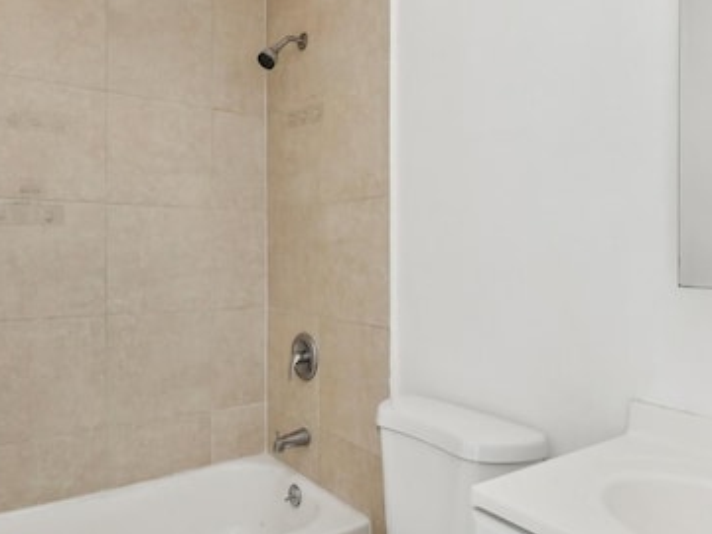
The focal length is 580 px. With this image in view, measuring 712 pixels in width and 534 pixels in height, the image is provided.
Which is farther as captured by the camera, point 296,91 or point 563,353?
point 296,91

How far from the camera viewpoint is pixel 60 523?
1.87 meters

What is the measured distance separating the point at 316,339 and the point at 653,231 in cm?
118

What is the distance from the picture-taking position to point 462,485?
1245 millimetres

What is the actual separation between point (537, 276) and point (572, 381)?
234 mm

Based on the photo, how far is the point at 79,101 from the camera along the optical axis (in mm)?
1910

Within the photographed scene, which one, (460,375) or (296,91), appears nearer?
(460,375)

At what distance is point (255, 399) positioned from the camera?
2.31 m

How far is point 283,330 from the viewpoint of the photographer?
2.20 meters

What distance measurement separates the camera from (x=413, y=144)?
63.8 inches

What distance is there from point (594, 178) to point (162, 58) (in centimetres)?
158

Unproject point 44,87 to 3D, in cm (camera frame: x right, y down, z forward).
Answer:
(-102, -58, 185)

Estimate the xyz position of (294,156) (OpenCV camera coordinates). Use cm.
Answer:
(-23, -41, 212)

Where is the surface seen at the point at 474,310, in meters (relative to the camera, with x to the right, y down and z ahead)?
(0.29, 0.11, 1.46)

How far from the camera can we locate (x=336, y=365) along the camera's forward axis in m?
1.90

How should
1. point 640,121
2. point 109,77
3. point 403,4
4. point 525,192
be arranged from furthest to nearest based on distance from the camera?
1. point 109,77
2. point 403,4
3. point 525,192
4. point 640,121

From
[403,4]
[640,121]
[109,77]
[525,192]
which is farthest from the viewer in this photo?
[109,77]

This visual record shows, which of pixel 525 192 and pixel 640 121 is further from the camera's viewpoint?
pixel 525 192

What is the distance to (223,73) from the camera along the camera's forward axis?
7.24 feet

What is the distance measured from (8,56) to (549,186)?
1.68 meters

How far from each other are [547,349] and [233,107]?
153 cm

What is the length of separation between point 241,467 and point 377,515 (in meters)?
0.71

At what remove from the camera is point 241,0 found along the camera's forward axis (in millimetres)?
2260
